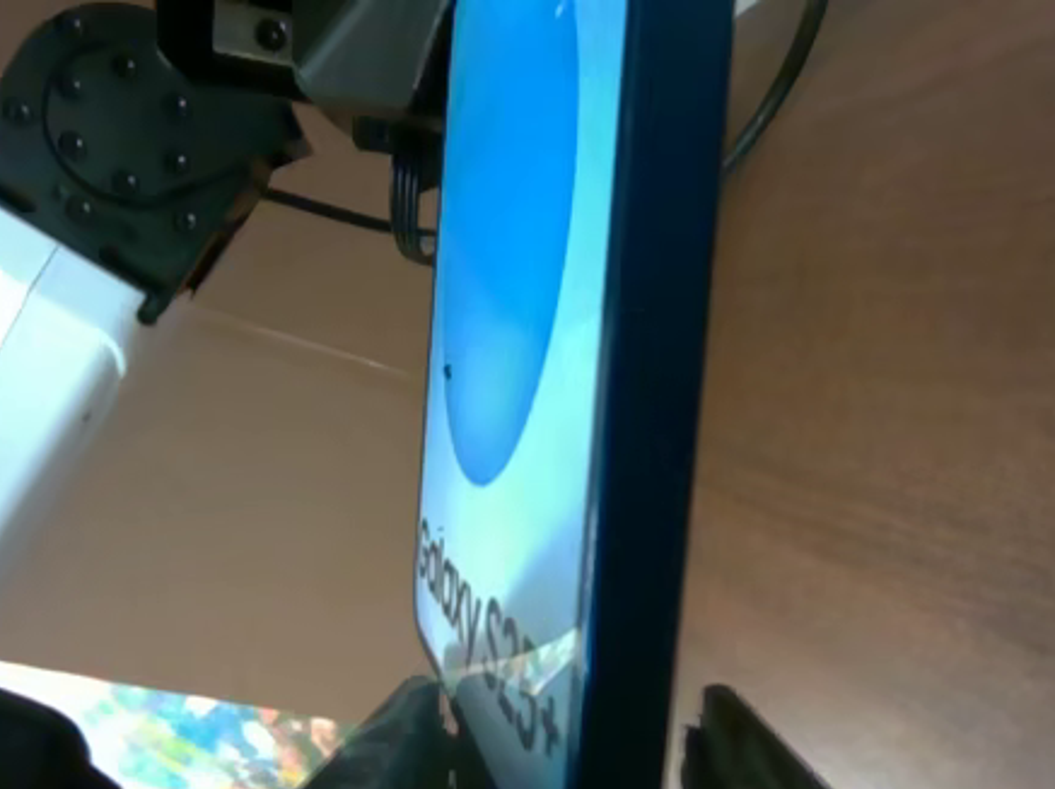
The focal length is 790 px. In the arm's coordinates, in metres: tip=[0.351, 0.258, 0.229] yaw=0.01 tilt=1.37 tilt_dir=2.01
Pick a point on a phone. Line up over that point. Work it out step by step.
Phone: at (568, 396)
Where the gripper would land: right of the image
Error right in the image ~ 0.044 m (as if seen from straight overhead; perspective puts the point's pixel left of the landing spot)
Error up in the image ~ 0.010 m
Image right, in the arm's axes = (cos(yaw), sin(yaw)) = (cos(0.01), sin(0.01)) = (1.000, 0.010)
Image up, in the arm's axes = (-sin(yaw), cos(yaw)) = (-0.010, 1.000)
Move = error right * image right + error up * image up = 0.044 * (1.000, 0.010) + 0.010 * (-0.010, 1.000) = (0.044, 0.010) m
New position = tip + move = (0.351, 0.258) + (0.044, 0.010) = (0.395, 0.268) m
Length of the move = sqrt(0.044**2 + 0.010**2) = 0.045 m
Lined up before moving (within 0.02 m)? 0.045 >= 0.02, so no
